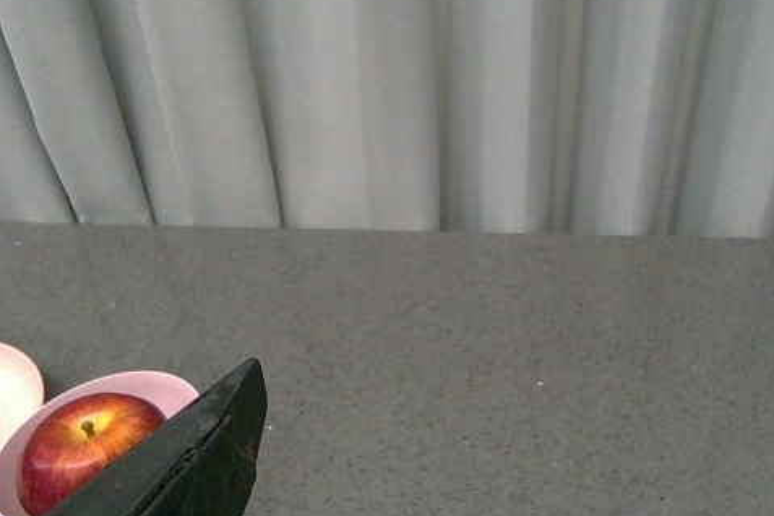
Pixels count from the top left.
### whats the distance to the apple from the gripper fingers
36.0 cm

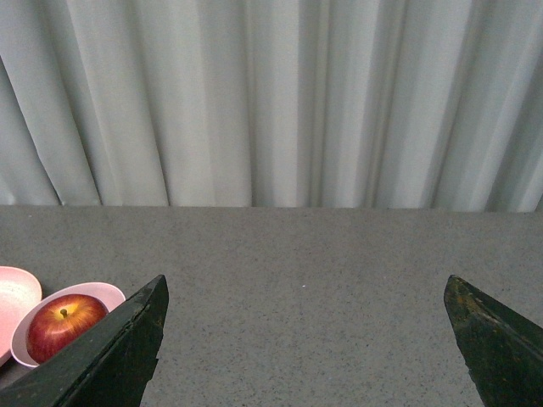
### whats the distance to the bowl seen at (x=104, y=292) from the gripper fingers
42.3 cm

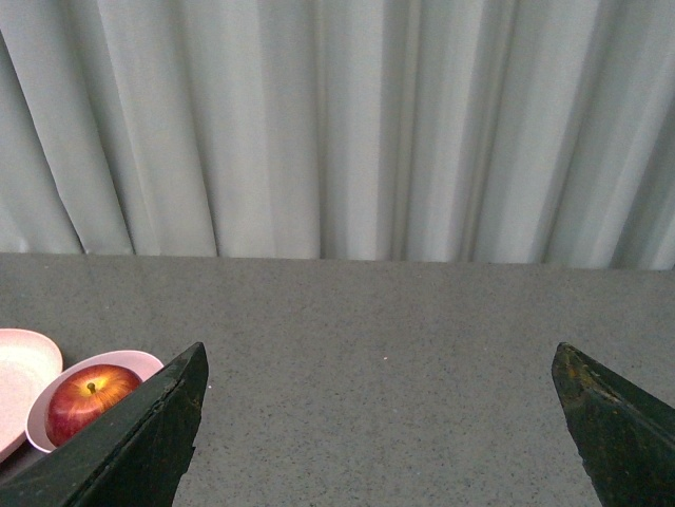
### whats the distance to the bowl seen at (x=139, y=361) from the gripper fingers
42.2 cm

